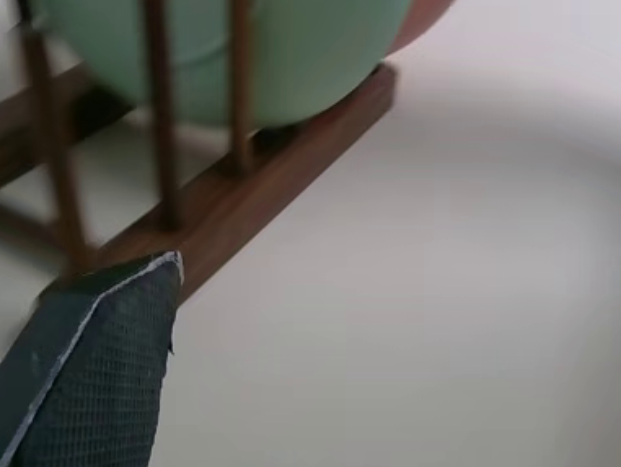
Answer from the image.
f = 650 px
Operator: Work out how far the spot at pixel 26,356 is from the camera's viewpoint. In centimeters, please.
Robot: approx. 6.8 cm
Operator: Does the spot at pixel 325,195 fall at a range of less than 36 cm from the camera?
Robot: yes
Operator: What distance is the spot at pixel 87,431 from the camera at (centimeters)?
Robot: approx. 6.9 cm
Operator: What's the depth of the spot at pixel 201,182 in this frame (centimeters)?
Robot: approx. 25.2 cm
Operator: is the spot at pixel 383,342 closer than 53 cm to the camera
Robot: yes
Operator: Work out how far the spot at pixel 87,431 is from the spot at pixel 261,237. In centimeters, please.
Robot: approx. 18.5 cm
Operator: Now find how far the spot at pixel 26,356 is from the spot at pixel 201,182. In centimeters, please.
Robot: approx. 18.7 cm
